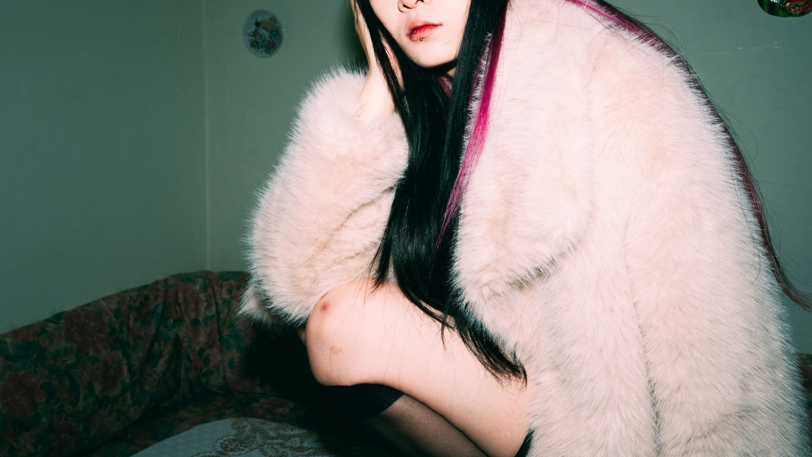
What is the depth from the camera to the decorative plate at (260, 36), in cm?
174.7
